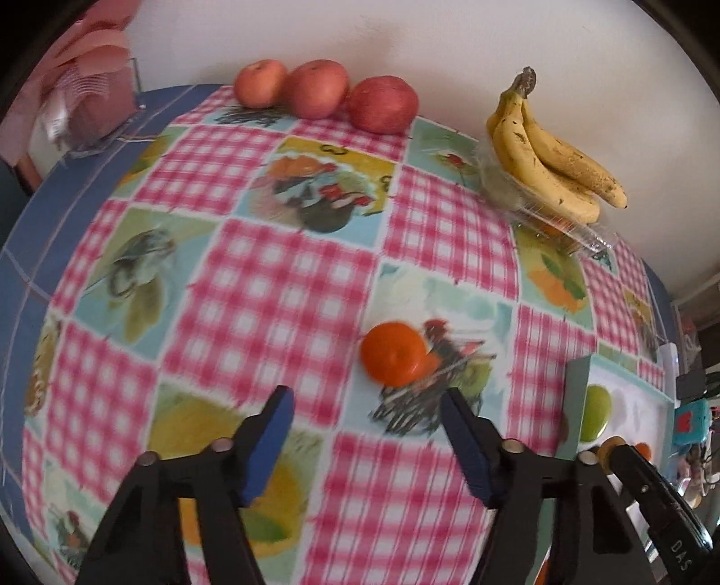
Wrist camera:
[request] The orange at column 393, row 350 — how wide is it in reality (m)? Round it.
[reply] Approx. 0.04 m
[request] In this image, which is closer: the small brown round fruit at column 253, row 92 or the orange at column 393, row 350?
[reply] The orange
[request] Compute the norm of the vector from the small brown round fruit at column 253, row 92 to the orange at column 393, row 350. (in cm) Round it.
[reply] Approx. 32 cm
